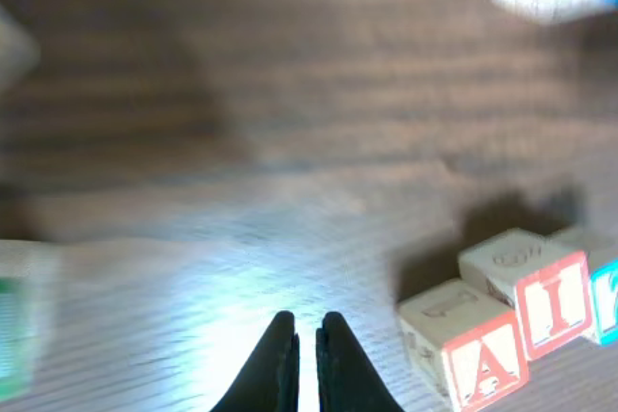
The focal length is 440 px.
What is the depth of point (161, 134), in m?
0.131
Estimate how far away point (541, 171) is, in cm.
17.5
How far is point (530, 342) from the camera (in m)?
0.146
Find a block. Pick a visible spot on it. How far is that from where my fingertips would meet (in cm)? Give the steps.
Where the fingertips would meet: pixel (299, 337), depth ≈ 9.5 cm
Block: pixel (461, 336), depth ≈ 13.9 cm
Ahead = object depth − fingertip depth = 13.9 − 9.5 = 4.4 cm
Right of the fingertips ≈ 5.1 cm
Down from the fingertips ≈ 1.6 cm
Distance = √(ahead² + right² + down²) = √(4.4² + 5.1² + 1.6²) = 6.9 cm
